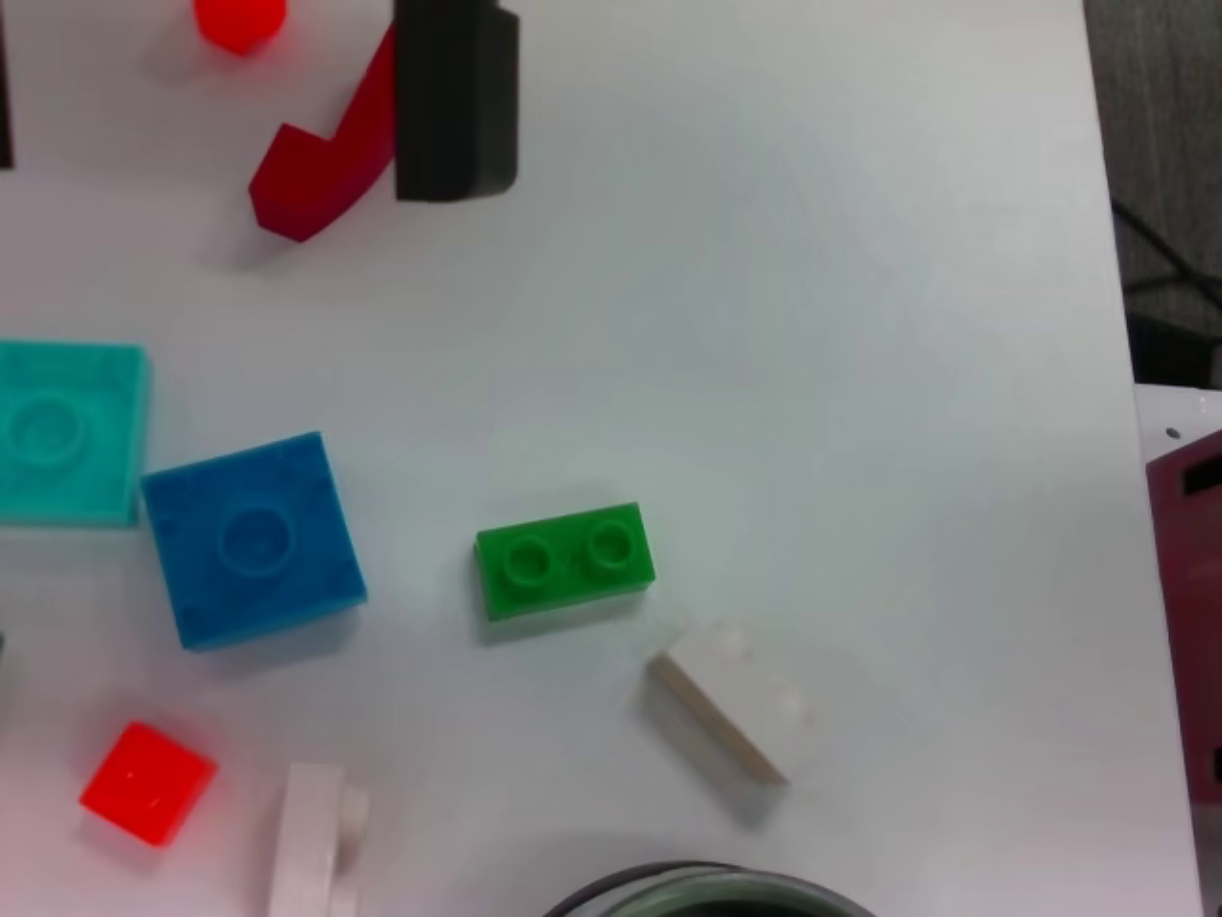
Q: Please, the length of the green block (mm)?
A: Approx. 31 millimetres
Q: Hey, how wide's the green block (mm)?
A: Approx. 16 millimetres
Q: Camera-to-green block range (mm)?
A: Approx. 214 millimetres
